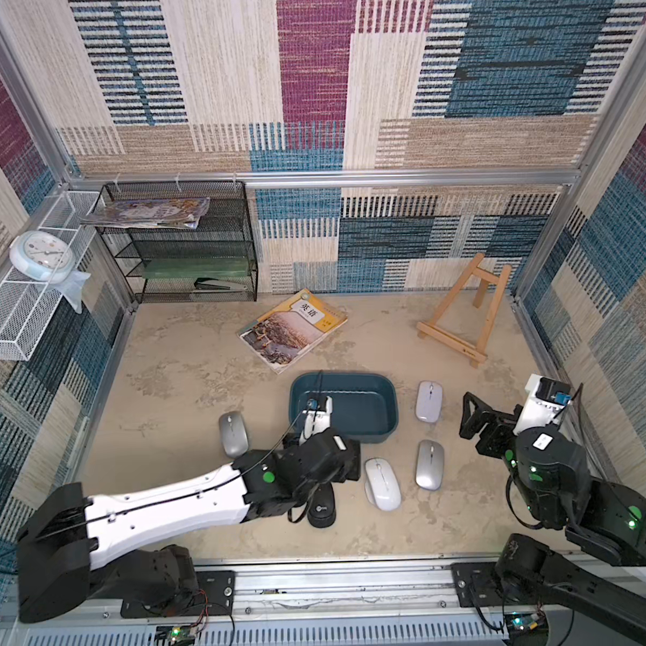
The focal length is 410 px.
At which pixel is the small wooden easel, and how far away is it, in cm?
(442, 337), 106.5 cm
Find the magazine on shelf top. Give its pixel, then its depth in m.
(182, 212), 0.887 m
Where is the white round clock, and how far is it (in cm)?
(48, 258), 76.6 cm
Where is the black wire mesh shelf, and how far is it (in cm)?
(213, 261), 113.8 cm
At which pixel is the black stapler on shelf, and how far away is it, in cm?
(202, 283), 110.8 cm
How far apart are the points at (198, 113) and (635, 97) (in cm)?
88.0
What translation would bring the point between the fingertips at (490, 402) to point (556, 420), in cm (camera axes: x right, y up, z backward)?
3.0, -0.2, 13.5
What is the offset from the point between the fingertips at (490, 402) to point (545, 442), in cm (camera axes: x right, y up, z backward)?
-2.3, -1.5, 19.9
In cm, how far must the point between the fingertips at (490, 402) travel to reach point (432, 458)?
25.5
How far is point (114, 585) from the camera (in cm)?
50.8
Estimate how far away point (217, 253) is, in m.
1.14
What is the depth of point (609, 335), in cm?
90.9
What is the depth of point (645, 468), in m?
0.81
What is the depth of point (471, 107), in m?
0.85
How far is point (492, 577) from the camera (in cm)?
75.3
